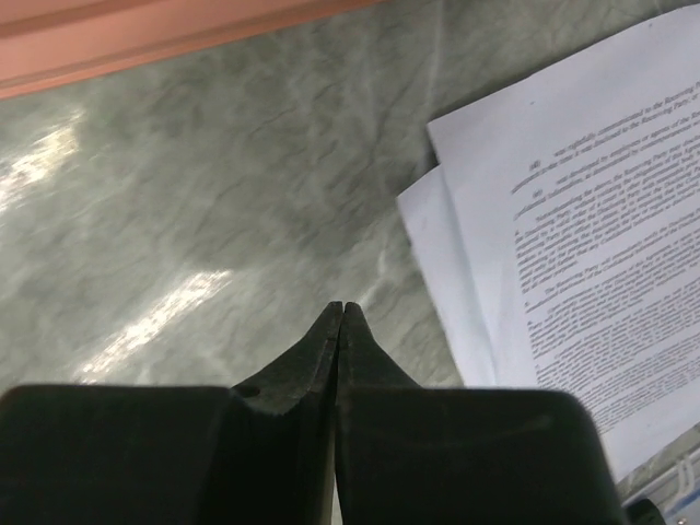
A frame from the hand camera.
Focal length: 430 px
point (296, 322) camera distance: 18 cm.
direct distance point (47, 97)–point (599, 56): 19 cm.
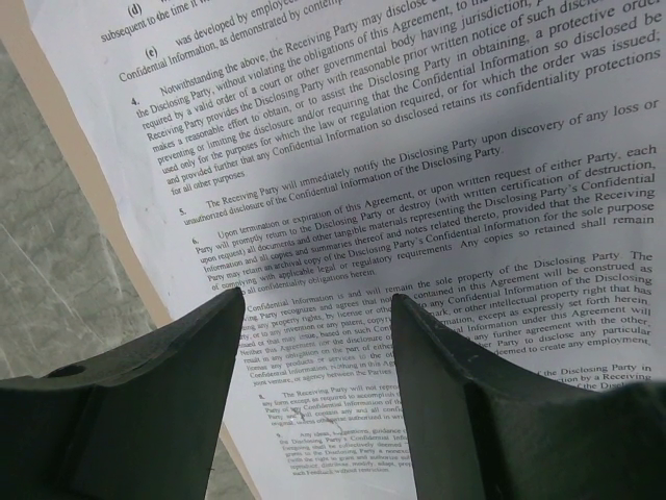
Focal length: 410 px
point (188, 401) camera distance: 10 cm.
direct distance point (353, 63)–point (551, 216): 8 cm.
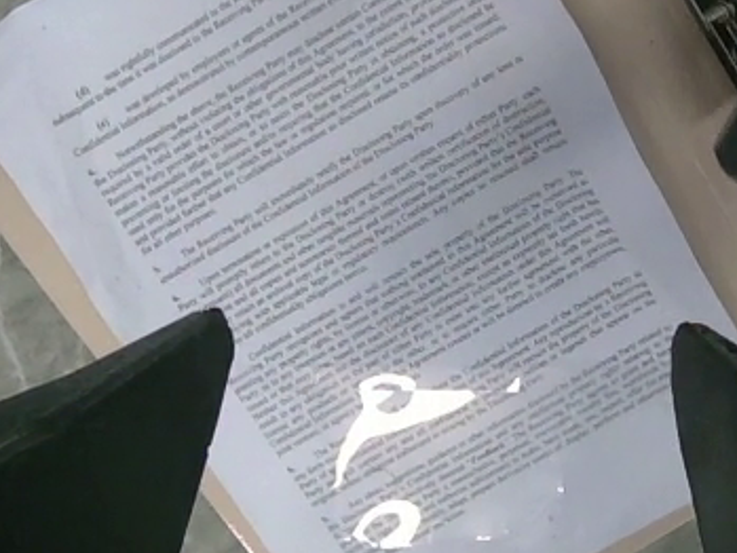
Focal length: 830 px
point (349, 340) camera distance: 33 cm.
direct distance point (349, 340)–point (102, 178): 11 cm.
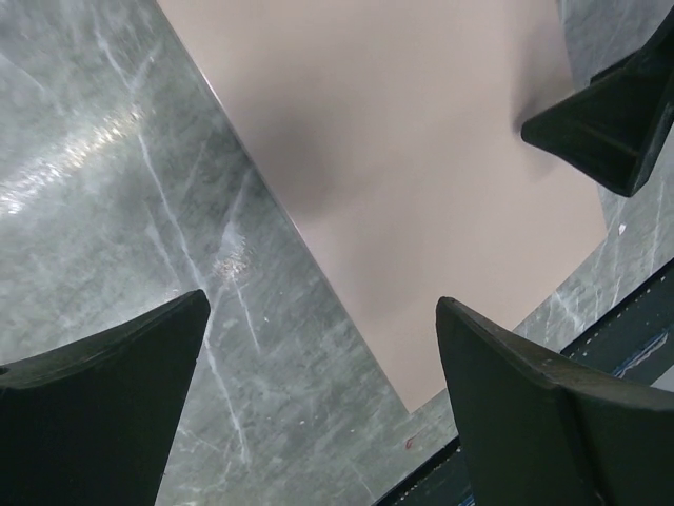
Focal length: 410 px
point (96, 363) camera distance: 8 cm.
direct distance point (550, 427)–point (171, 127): 22 cm.
